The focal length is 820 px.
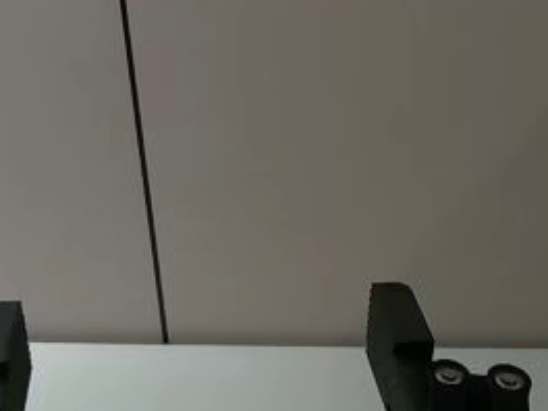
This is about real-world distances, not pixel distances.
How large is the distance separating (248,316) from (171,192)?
11.8 centimetres

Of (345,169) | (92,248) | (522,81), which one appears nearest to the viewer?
(522,81)

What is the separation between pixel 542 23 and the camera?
1.743 ft

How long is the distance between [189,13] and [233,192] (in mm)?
136

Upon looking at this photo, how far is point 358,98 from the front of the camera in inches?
22.20

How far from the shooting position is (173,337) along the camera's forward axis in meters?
0.662

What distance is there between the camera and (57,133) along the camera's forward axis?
593 mm

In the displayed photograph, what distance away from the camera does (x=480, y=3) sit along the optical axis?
0.528m

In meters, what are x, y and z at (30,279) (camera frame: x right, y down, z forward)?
(-0.196, 0.060, 0.649)

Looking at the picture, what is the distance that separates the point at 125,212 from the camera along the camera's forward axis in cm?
61.7

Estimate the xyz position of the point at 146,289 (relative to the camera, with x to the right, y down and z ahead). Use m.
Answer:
(-0.101, 0.065, 0.645)

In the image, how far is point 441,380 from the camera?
0.155 metres

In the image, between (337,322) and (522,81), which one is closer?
(522,81)

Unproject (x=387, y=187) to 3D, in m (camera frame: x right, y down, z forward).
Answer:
(0.078, -0.014, 0.591)

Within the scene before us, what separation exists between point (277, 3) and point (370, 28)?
0.064 m

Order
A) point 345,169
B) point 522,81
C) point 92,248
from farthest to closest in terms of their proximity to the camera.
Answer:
1. point 92,248
2. point 345,169
3. point 522,81

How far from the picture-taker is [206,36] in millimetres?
553

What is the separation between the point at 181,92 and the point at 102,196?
0.105 meters

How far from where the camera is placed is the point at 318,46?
1.806 ft

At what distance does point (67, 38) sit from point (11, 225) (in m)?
0.162

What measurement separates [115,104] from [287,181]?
13.6cm

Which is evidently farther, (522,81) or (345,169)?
(345,169)

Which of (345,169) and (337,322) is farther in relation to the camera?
(337,322)
